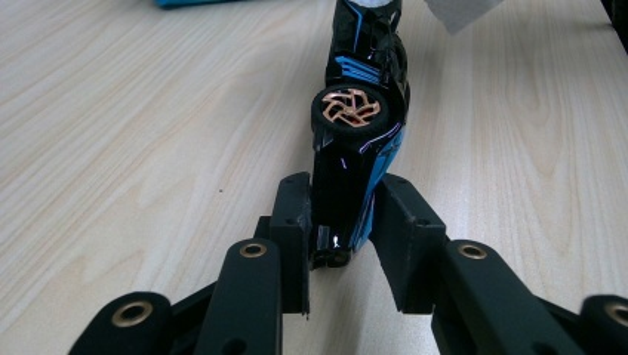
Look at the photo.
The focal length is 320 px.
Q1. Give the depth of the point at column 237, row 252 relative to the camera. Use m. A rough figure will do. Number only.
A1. 0.07

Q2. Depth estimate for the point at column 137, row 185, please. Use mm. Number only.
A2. 152

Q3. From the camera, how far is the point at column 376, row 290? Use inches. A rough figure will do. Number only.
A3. 5

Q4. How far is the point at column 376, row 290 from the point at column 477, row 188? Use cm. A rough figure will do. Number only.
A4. 7

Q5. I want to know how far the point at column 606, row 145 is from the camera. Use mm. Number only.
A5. 171

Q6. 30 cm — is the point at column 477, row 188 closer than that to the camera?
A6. yep

